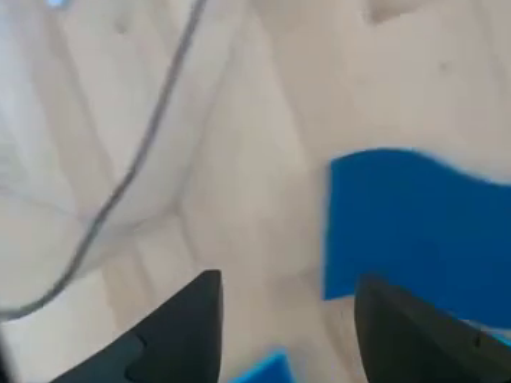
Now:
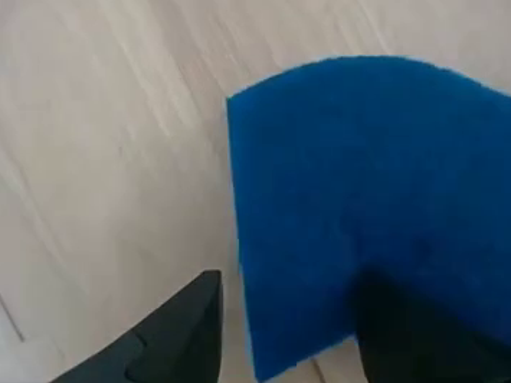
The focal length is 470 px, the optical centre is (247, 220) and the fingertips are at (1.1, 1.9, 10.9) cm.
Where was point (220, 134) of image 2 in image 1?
[320, 177]
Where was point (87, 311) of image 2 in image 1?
[241, 263]
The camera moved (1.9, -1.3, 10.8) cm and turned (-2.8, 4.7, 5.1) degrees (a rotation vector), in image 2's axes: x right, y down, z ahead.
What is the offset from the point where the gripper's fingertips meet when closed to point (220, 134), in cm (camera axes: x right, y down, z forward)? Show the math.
Match in image 1: (320, 177)
Lens distortion: small
Corrected for the turn = (320, 177) rotated by (2.8, -4.7, -5.1) degrees = (276, 150)
Parallax in x = 276 − 220 = 56 px
Pixels from centre = 276 − 247 = 29 px
Depth = (focal length × move right − pixels from centre × move ahead) / parallax = (470 × 1.9 − 29 × 10.8) / 56 = (893 − 313.2) / 56 = 579.8 / 56 = 10.4 cm
Right of the camera = (x − centre x) × depth / focal length = (220 − 247) × 10.4 / 470 = -0.6 cm
Down from the camera = (y − centre y) × depth / focal length = (134 − 220) × 10.4 / 470 = -1.9 cm
From the fingertips = (right, down, depth) − fingertips = (-0.6, -1.9, 10.4) − (1.1, 1.9, 10.9) = (-1.7, -3.8, -0.5) cm
Would the fingertips close on that exact spot? no
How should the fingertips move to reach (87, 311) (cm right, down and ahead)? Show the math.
Match in image 1: (241, 263)
Lens distortion: small
Corrected for the turn = (241, 263) rotated by (2.8, -4.7, -5.1) degrees = (205, 242)
Parallax in x = 205 − 87 = 118 px
Pixels from centre = 205 − 247 = -42 px
Depth = (focal length × move right − pixels from centre × move ahead) / parallax = (470 × 1.9 − (-42) × 10.8) / 118 = (893 − (-453.6)) / 118 = 1346.6 / 118 = 11.4 cm
Right of the camera = (x − centre x) × depth / focal length = (87 − 247) × 11.4 / 470 = -3.9 cm
Down from the camera = (y − centre y) × depth / focal length = (311 − 220) × 11.4 / 470 = 2.2 cm
From the fingertips = (right, down, depth) − fingertips = (-3.9, 2.2, 11.4) − (1.1, 1.9, 10.9) = (-5.0, 0.3, 0.5) cm
Would the fingertips close on that exact spot? maybe
